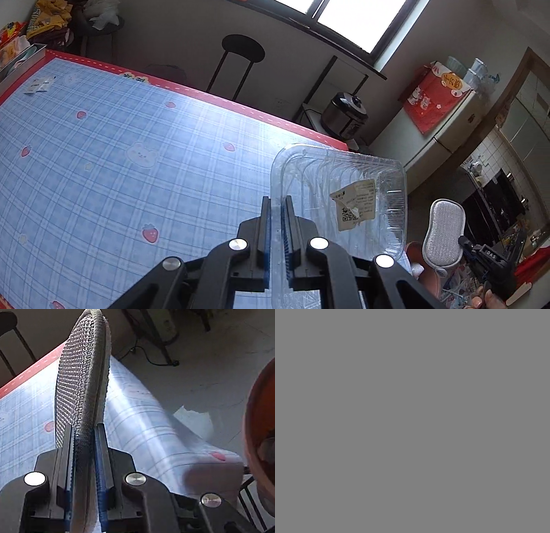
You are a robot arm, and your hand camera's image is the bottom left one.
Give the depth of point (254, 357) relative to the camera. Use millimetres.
Point (254, 357) sits about 1160 millimetres away.

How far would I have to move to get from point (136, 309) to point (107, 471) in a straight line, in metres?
Around 1.271 metres.

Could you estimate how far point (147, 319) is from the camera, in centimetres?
116.4 centimetres from the camera.

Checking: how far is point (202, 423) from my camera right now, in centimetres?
Roughly 112.7 centimetres.

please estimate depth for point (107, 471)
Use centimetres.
Roughly 9.1 centimetres.

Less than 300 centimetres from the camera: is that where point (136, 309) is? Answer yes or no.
Yes

